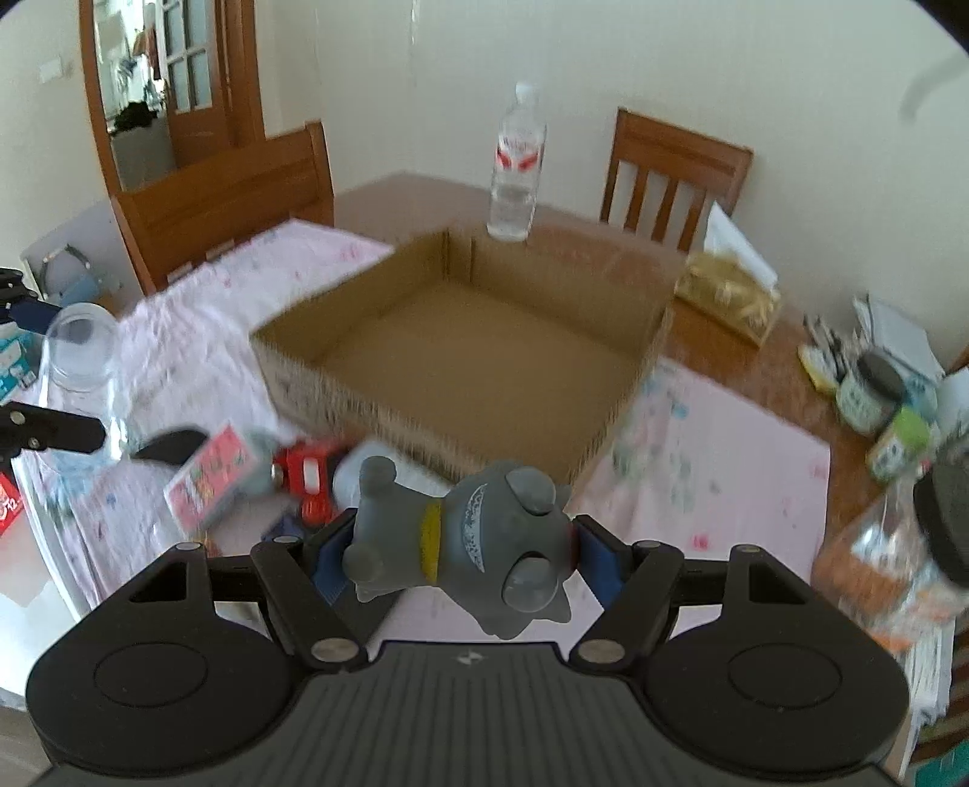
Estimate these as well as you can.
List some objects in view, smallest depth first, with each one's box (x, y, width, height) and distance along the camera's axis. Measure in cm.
red toy: [272, 438, 79, 89], 26.9 cm
cardboard box: [252, 231, 420, 251], 39.8 cm
tissue box: [675, 252, 107, 95], 46.7 cm
clear plastic bottle: [488, 82, 59, 159], 49.2 cm
wooden chair: [113, 121, 221, 173], 53.9 cm
wooden chair: [600, 108, 153, 144], 92.5 cm

